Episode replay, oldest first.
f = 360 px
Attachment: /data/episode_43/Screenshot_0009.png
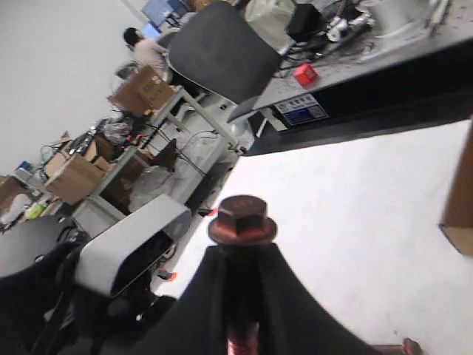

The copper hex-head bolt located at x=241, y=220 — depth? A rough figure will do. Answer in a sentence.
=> The z-distance from the camera to the copper hex-head bolt located at x=241, y=220 is 4 inches.
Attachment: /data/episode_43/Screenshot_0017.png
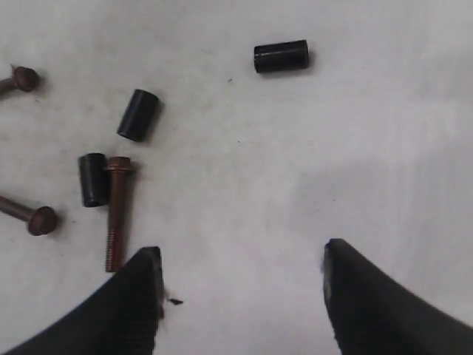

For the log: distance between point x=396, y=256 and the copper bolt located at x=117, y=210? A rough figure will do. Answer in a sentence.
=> The distance of point x=396, y=256 from the copper bolt located at x=117, y=210 is about 7 inches.
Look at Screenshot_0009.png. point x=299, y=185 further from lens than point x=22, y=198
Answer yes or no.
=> No
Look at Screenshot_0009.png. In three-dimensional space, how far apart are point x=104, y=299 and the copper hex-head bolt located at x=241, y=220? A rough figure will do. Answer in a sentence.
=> Measured in 3D, the distance from point x=104, y=299 to the copper hex-head bolt located at x=241, y=220 is 7 inches.
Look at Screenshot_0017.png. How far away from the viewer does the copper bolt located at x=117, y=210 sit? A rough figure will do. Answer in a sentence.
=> From the lens, the copper bolt located at x=117, y=210 is about 9 inches away.
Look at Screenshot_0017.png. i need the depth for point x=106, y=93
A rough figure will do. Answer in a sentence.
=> Looking through the camera, point x=106, y=93 is about 10 inches away.
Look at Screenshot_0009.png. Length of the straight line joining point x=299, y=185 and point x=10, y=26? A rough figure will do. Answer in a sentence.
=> The distance of point x=299, y=185 from point x=10, y=26 is about 155 inches.
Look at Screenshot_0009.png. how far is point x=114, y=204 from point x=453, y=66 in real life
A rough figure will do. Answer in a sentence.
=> The distance from point x=453, y=66 to point x=114, y=204 is 99 inches.
